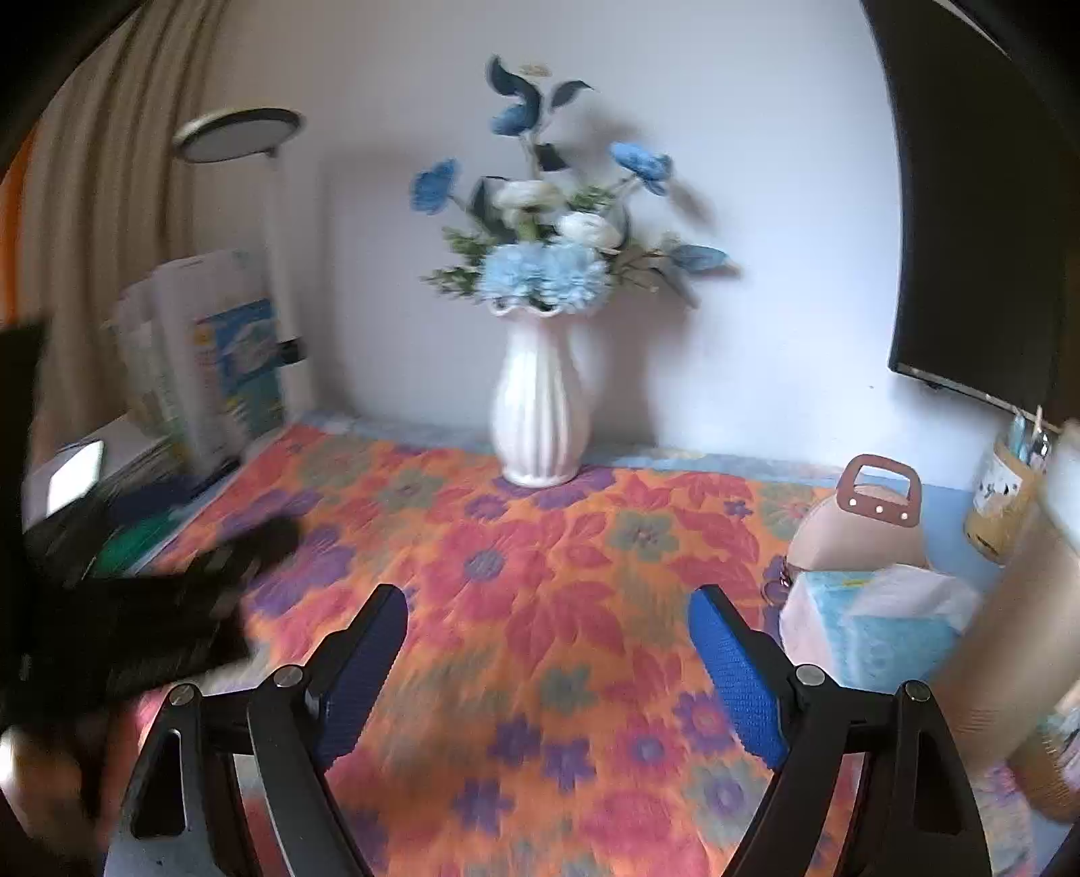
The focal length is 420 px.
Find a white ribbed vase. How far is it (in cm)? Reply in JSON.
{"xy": [536, 404], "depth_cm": 35.8}
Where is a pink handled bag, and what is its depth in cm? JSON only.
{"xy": [863, 527], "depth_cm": 23.3}
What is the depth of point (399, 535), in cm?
33.4
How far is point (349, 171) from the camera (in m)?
0.40
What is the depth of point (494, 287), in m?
0.31
